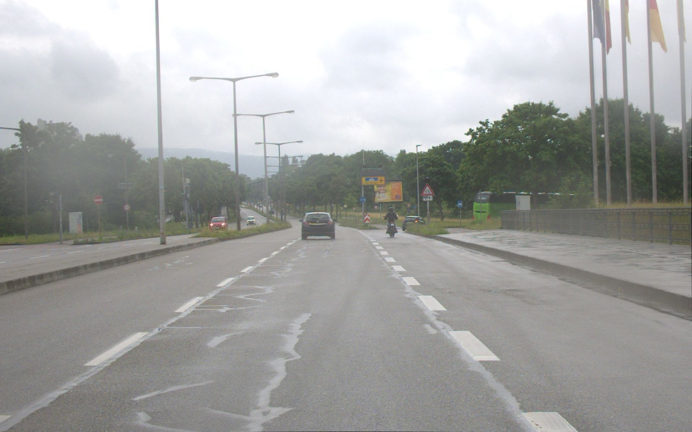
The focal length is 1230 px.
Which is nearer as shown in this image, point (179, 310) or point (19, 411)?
point (19, 411)

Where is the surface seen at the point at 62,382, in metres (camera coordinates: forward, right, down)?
(10.17, -2.32, 1.39)

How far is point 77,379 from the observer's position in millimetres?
10556

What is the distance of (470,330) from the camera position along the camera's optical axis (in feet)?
47.1

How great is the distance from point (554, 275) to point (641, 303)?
24.9ft

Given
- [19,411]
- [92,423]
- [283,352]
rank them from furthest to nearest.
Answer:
1. [283,352]
2. [19,411]
3. [92,423]

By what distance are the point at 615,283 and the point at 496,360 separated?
10992 millimetres

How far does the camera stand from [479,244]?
45.7 meters

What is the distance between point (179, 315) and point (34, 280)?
6995mm

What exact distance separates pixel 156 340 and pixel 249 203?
214ft

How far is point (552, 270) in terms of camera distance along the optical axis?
27.1m

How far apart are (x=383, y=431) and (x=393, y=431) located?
83mm

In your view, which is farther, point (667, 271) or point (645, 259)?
point (645, 259)

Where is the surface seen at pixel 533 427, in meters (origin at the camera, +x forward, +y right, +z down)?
(7.95, 1.22, 1.38)

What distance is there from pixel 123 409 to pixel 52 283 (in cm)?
1471

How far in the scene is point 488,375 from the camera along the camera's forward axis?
35.0 feet

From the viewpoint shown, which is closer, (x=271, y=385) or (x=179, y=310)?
(x=271, y=385)

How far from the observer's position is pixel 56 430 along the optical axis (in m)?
8.02

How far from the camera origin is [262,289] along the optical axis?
848 inches

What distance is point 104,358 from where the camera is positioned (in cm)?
1202

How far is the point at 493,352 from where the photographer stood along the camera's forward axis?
12.2 m

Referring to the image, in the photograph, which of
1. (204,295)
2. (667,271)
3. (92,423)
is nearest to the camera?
(92,423)

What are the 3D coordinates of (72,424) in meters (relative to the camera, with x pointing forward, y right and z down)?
(8.21, -1.80, 1.41)
